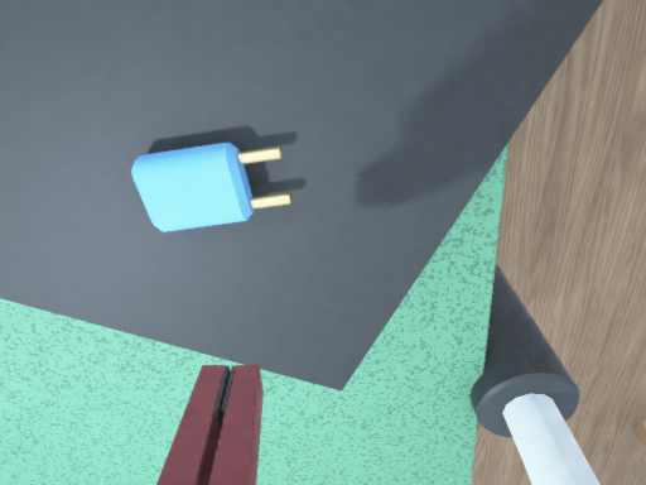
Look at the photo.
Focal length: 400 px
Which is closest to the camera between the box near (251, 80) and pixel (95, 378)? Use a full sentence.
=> Of the box near (251, 80) and pixel (95, 378), the lower depth value goes to the box near (251, 80).
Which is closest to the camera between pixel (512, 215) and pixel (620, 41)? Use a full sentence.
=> Of pixel (512, 215) and pixel (620, 41), the lower depth value goes to pixel (620, 41).
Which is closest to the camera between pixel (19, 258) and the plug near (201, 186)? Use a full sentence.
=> Of pixel (19, 258) and the plug near (201, 186), the lower depth value goes to the plug near (201, 186).
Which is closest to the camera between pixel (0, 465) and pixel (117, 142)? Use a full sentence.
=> Of pixel (0, 465) and pixel (117, 142), the lower depth value goes to pixel (117, 142).
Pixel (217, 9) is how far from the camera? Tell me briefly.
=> Pixel (217, 9) sits 13.0 cm from the camera.
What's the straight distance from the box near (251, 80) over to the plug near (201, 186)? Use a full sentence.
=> The estimated distance from the plug near (201, 186) to the box near (251, 80) is 4.2 cm.
